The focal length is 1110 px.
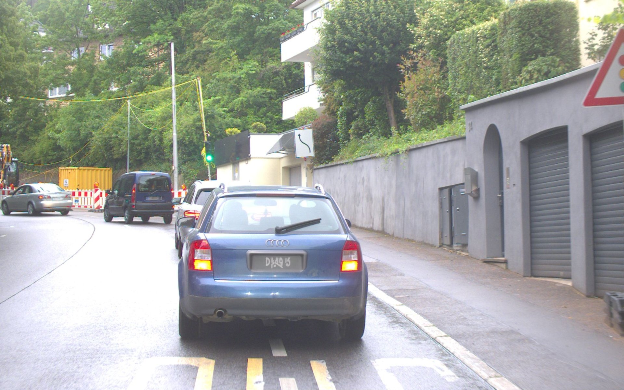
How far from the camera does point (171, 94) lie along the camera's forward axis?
60502 mm

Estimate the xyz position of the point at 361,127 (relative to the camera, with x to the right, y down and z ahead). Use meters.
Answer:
(1.55, -1.89, 33.65)

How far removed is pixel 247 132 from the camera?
5041 centimetres

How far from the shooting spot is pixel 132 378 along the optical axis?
840cm

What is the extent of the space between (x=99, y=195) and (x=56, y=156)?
17.7 meters

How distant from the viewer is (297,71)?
58.8 meters

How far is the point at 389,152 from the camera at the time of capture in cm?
2666

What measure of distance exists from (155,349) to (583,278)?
6309 millimetres

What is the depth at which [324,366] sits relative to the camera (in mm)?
9182

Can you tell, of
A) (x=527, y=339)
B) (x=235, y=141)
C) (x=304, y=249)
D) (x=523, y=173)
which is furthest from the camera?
(x=235, y=141)

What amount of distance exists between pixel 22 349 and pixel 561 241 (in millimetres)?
8357

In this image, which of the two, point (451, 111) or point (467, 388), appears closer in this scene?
point (467, 388)

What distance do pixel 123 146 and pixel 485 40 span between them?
44.7 metres

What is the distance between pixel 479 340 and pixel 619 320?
1.46 meters

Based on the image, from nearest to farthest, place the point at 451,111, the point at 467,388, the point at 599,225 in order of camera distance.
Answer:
the point at 467,388 → the point at 599,225 → the point at 451,111

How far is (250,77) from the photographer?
58.8m

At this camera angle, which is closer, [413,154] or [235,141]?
[413,154]

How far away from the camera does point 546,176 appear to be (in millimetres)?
15993

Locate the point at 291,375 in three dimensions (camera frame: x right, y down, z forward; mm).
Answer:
(-147, 1412, 8590)

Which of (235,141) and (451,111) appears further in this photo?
(235,141)

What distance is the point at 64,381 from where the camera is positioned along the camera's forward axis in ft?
27.4

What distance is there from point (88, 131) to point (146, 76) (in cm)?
511

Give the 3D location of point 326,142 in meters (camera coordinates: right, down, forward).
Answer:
(0.55, -1.59, 36.50)
